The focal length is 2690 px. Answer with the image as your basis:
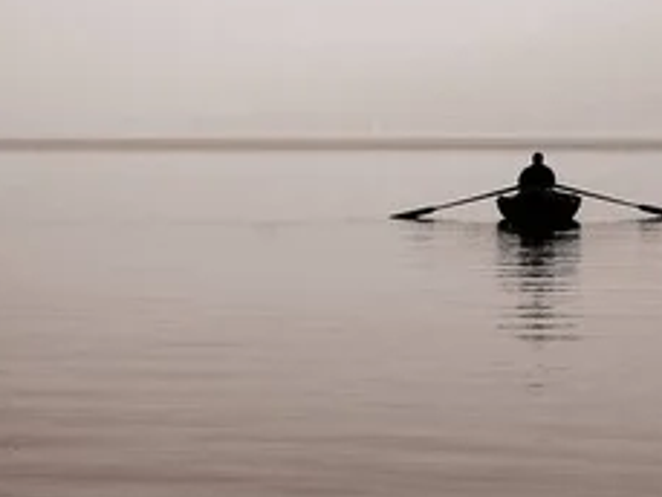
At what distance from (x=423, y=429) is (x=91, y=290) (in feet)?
84.4

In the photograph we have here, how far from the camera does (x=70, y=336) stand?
132ft

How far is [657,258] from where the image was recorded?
6288cm

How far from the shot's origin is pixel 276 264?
204 ft

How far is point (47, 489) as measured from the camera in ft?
74.4

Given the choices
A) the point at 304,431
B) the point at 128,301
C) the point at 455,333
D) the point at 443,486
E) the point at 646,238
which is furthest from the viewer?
the point at 646,238

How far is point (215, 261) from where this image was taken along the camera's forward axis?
63.9 meters

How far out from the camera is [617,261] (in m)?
61.0

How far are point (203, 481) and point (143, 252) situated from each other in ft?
149

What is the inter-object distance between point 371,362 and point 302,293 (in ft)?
50.9

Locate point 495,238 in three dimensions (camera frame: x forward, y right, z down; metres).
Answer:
(73.62, 4.51, -0.28)

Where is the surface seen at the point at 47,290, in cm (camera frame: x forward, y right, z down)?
(5235, -544, 81)

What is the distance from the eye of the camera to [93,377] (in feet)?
110

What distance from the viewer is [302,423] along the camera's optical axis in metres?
27.8

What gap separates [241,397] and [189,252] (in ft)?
124

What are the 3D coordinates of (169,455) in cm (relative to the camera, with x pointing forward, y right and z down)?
(2501, -149, 191)

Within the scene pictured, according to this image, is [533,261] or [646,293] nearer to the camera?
[646,293]

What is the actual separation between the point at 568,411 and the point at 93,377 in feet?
24.2

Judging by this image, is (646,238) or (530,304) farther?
(646,238)

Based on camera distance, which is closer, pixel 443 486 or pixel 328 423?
pixel 443 486

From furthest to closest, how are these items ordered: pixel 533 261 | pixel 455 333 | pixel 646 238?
pixel 646 238 > pixel 533 261 > pixel 455 333

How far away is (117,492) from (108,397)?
328 inches

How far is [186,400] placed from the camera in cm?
3029
